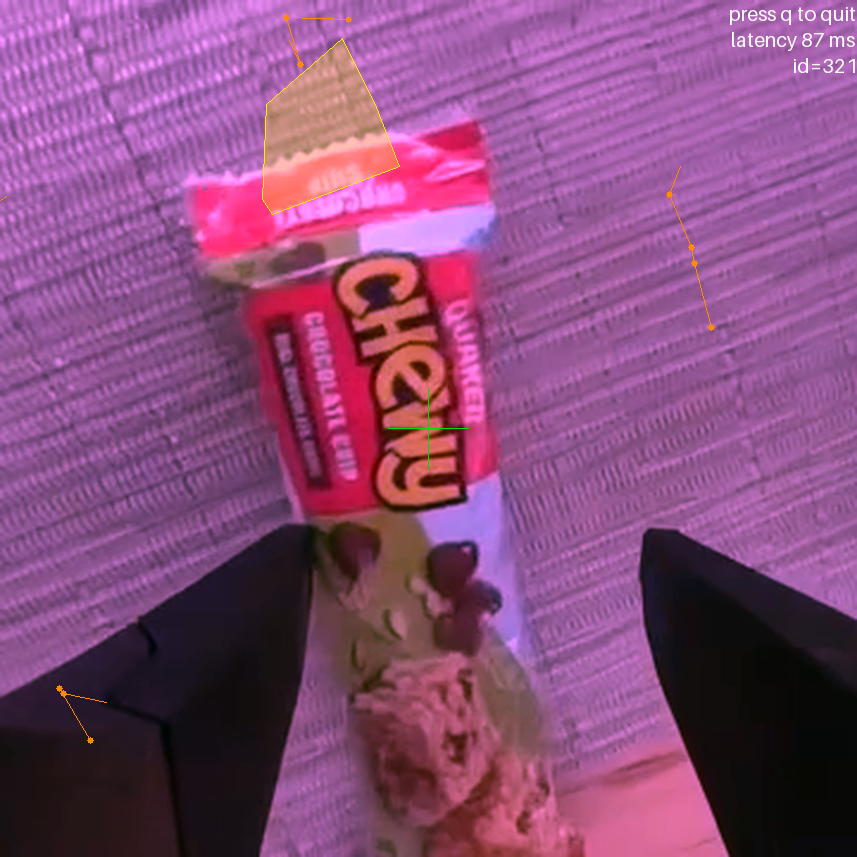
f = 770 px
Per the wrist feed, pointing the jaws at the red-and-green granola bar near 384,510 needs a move up.
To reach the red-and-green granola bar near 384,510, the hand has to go left.
